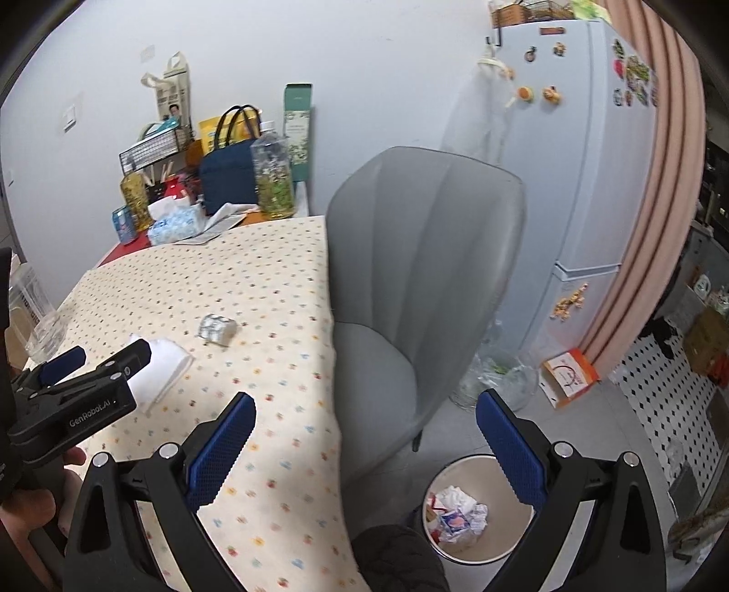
Which is the closer of the two, the point at <274, 222> or the point at <557, 358>?
(A) the point at <274, 222>
(B) the point at <557, 358>
A
Which is the closer of the two, the point at <336, 170> or the grey chair at <423, 273>?
(A) the grey chair at <423, 273>
(B) the point at <336, 170>
A
Please report the distance between the lens and the point at <282, 169>.
(A) 145 millimetres
(B) 544 millimetres
(C) 281 millimetres
(D) 75 millimetres
B
How distant is the point at <557, 358> from the grey chair at <423, 273>?
(A) 946 millimetres
(B) 672 millimetres
A
